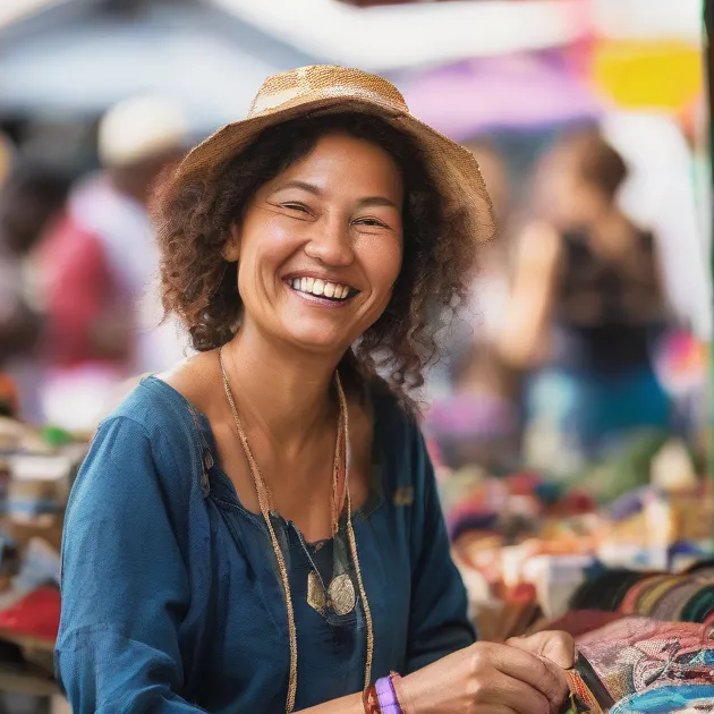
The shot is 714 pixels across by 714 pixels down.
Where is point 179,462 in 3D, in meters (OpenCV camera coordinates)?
(-0.25, 0.15, 2.23)

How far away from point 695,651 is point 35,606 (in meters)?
1.64

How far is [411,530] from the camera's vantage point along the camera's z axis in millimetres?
2654

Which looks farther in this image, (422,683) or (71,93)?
(71,93)

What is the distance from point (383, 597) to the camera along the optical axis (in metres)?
2.47

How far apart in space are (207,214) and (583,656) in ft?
2.86

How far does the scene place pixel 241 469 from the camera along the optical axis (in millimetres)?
2354

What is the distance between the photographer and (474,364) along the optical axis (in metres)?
8.16

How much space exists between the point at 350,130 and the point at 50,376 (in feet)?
16.5

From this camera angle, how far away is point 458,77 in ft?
29.8

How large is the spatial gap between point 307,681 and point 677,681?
1.74 ft

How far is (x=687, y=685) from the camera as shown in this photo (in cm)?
216

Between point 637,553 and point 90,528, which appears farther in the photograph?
point 637,553

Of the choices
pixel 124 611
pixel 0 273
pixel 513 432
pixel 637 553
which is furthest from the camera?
pixel 513 432

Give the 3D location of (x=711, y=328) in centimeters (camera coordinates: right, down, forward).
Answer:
(84, -7, 375)

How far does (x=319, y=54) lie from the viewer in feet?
29.4

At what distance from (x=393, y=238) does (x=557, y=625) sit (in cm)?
75

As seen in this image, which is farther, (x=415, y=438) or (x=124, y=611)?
(x=415, y=438)

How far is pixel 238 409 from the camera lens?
2.41 metres

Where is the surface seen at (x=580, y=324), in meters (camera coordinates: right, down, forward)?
(0.95, -0.14, 6.77)

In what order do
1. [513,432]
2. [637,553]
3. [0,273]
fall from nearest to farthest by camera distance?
1. [637,553]
2. [0,273]
3. [513,432]

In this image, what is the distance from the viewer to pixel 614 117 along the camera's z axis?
9.05 m

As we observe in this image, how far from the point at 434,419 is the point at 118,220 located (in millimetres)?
1931
